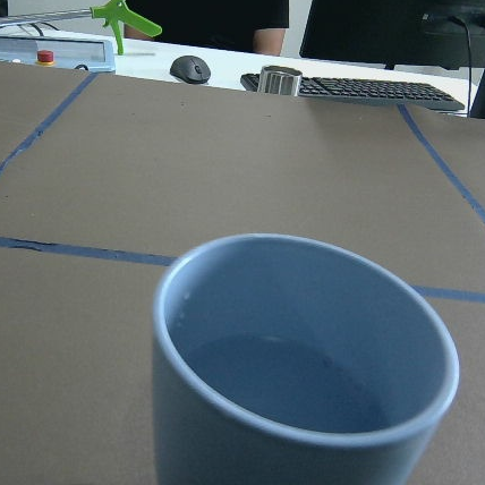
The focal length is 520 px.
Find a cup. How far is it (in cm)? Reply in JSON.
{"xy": [306, 368], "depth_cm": 18.7}
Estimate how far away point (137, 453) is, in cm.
21.5
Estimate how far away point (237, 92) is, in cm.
67.8
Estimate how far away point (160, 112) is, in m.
0.579
